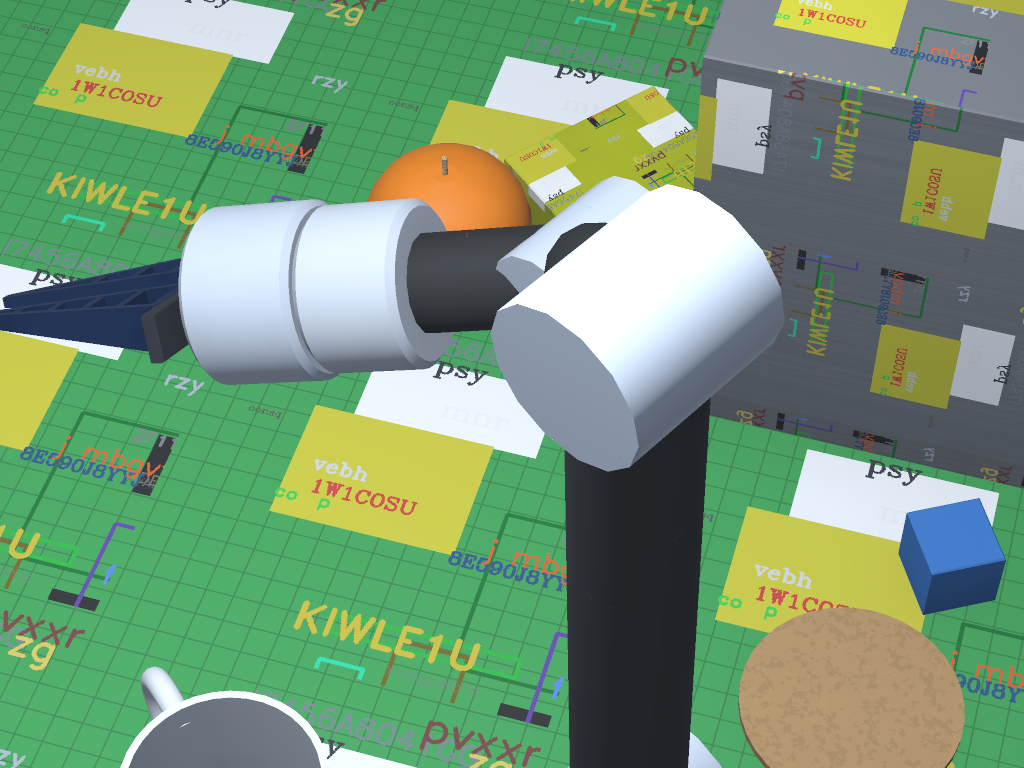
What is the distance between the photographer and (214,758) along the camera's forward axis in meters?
0.94

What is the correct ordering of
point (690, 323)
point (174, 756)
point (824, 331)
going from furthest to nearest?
point (824, 331), point (174, 756), point (690, 323)

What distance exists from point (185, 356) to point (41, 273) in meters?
0.09

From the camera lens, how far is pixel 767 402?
1065mm

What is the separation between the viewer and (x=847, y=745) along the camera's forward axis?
0.98m

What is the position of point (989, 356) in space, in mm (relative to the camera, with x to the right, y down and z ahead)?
(201, -12, 996)

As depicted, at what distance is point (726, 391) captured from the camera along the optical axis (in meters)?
1.07

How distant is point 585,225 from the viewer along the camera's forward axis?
0.86 meters

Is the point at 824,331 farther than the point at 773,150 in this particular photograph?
Yes

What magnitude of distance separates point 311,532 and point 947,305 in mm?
294

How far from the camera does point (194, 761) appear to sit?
935 millimetres

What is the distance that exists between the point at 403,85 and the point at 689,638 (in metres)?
0.56

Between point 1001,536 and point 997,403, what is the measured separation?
0.06 metres

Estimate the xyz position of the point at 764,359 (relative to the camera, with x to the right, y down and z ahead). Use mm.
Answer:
(111, -11, 1042)

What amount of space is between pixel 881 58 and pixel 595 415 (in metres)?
0.35

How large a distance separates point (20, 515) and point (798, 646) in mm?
348

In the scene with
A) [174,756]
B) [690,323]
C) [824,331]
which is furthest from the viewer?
[824,331]

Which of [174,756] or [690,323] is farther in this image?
[174,756]

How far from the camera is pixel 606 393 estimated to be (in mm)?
593

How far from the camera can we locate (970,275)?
96.1 centimetres

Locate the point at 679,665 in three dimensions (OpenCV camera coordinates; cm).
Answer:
(5.1, 8.6, 72.5)

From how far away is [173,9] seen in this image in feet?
4.12

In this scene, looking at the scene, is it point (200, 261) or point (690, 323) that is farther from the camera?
point (200, 261)
